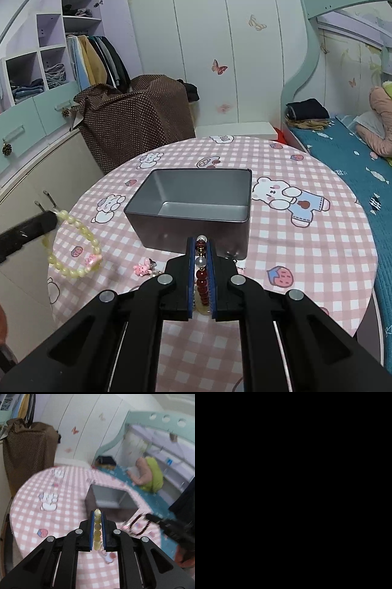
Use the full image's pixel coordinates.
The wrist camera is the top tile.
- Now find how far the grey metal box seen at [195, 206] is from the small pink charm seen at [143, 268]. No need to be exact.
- 13 centimetres
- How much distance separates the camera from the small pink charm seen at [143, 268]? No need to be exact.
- 21 centimetres
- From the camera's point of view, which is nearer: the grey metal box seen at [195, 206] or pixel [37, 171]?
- the grey metal box seen at [195, 206]
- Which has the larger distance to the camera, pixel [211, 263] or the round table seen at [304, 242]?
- the round table seen at [304, 242]
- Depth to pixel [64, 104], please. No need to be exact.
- 78 centimetres
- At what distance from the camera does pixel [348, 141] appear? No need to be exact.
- 92 centimetres
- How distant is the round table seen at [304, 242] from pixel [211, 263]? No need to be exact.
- 17 centimetres
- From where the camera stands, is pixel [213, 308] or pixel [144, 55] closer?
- pixel [213, 308]
